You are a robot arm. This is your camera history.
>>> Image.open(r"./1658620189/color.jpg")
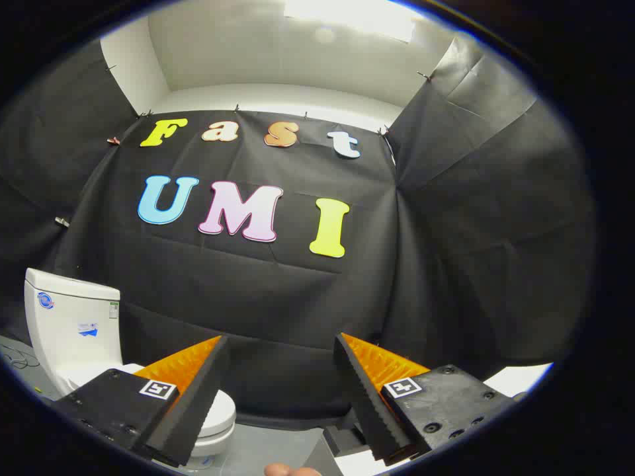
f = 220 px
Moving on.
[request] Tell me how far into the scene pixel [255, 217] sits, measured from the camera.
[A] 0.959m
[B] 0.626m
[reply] [A] 0.959m
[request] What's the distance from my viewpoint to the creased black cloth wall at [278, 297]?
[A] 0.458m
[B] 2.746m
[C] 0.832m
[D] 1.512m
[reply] [C] 0.832m
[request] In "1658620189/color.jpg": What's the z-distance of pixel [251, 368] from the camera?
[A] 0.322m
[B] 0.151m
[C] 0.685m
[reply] [C] 0.685m
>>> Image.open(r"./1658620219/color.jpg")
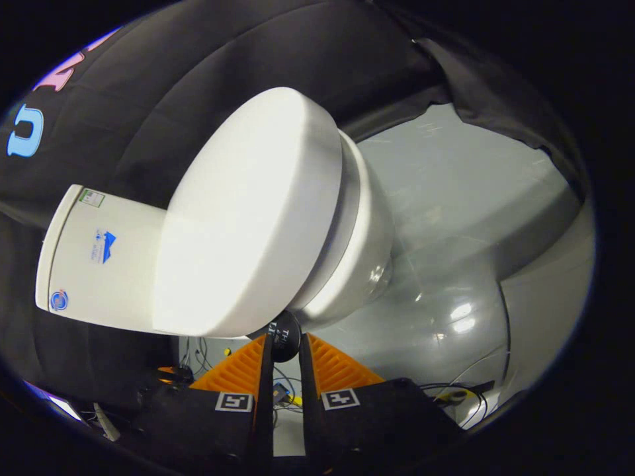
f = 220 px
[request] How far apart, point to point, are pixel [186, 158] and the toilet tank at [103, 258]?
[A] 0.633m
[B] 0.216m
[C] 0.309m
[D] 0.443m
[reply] [D] 0.443m
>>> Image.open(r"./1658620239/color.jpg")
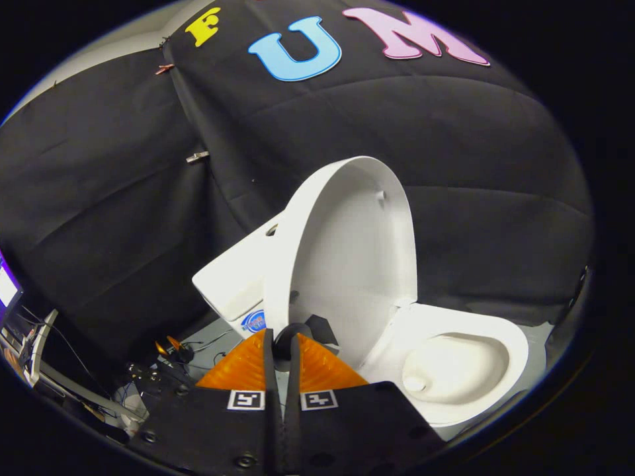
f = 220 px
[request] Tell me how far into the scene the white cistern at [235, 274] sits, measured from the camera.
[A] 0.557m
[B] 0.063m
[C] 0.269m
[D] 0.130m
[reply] [C] 0.269m
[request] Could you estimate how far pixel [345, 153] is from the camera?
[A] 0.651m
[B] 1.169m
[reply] [A] 0.651m
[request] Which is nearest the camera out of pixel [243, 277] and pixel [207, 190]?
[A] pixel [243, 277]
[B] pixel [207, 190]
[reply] [A] pixel [243, 277]
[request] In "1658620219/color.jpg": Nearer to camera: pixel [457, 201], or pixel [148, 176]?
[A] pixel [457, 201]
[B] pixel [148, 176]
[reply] [A] pixel [457, 201]
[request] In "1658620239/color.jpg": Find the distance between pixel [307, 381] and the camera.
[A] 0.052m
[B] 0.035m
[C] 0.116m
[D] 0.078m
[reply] [D] 0.078m
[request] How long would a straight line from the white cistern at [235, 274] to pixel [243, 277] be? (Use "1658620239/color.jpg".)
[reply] 0.020m
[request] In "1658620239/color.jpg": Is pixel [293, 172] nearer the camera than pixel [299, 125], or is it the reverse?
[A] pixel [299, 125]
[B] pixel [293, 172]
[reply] [A] pixel [299, 125]
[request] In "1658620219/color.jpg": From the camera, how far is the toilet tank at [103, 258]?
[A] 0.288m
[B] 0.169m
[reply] [A] 0.288m
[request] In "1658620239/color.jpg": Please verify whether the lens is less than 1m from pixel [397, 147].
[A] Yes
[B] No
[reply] [A] Yes
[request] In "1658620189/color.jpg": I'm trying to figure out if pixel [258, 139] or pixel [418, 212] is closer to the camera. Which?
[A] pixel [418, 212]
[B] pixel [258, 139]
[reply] [A] pixel [418, 212]
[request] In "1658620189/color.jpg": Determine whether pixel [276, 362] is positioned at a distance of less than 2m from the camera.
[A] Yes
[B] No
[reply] [A] Yes
